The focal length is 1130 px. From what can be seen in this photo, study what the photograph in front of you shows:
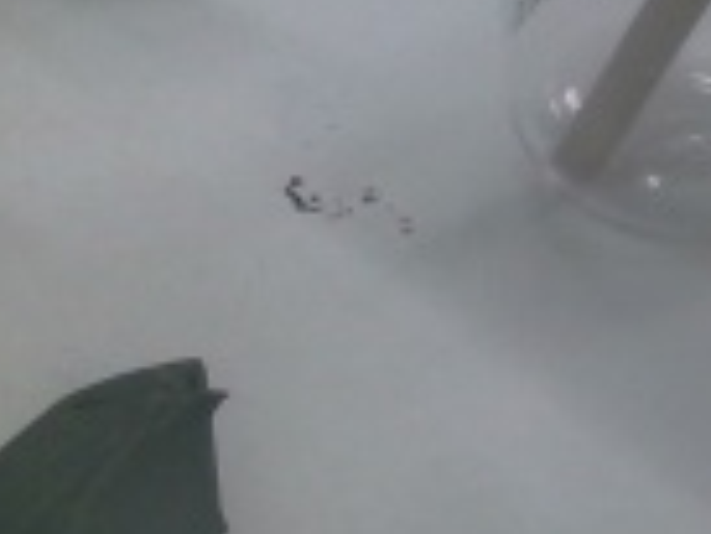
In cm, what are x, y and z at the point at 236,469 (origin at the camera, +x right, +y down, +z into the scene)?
(-1.7, 3.1, 17.8)

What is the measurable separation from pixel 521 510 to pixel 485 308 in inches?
1.76

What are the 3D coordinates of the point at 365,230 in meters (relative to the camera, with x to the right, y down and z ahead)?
(0.003, -0.007, 0.218)

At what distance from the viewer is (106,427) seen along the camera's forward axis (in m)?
0.084

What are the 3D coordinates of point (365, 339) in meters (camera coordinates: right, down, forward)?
(0.003, 0.013, 0.195)

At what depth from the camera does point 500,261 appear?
0.205 metres

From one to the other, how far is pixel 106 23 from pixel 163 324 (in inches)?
4.59

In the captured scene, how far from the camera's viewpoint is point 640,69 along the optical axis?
0.593 ft

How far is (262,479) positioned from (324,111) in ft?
0.336

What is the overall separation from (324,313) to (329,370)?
0.014 meters

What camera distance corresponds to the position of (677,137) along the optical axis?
189 millimetres

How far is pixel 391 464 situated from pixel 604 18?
7.7cm

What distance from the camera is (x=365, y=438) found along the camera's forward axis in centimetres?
17.8

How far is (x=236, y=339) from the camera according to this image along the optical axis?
0.658 feet

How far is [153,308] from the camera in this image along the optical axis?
210 millimetres

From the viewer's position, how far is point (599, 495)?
6.33 inches

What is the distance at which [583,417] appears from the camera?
173 millimetres

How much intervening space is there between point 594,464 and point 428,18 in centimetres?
14.6
